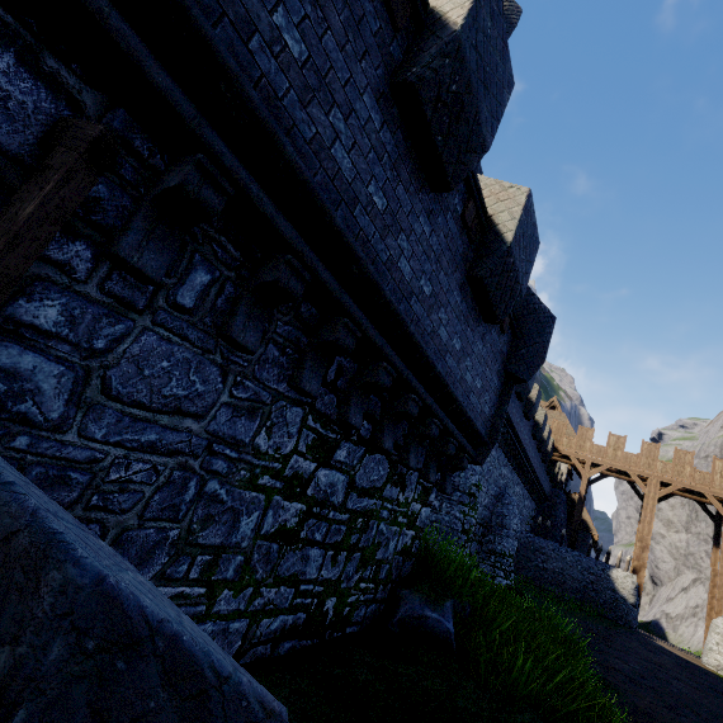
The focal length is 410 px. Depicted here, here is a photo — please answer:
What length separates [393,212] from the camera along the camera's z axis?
4.24 m

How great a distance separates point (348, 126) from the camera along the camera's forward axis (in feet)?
11.3

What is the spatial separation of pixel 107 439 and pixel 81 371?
1.68 ft

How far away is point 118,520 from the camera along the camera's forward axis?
2.92 metres

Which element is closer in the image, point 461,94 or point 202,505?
point 202,505

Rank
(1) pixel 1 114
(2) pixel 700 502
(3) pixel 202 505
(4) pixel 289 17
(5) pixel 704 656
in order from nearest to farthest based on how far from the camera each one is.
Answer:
(1) pixel 1 114 → (4) pixel 289 17 → (3) pixel 202 505 → (5) pixel 704 656 → (2) pixel 700 502

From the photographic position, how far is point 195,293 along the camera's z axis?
3.09 m

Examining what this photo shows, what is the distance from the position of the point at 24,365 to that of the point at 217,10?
2.37 meters

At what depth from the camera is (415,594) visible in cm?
668

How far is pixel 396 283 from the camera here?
4533mm

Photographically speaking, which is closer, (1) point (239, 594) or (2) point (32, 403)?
(2) point (32, 403)

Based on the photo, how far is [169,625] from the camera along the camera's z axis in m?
1.15

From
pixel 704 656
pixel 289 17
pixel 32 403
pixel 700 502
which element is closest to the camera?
pixel 32 403

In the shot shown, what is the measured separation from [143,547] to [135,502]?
396 mm

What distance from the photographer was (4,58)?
199 cm

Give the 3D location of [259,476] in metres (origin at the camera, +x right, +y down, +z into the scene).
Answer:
(-1.00, 1.12, 3.99)

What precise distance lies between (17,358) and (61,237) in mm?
731

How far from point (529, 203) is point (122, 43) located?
594cm

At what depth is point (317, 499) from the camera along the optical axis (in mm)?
4842

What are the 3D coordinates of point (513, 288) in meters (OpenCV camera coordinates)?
(2.51, -1.21, 6.70)

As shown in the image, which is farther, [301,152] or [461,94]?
[461,94]

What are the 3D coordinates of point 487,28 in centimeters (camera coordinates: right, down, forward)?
(132, -348, 415)

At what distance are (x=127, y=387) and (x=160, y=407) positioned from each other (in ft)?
1.00
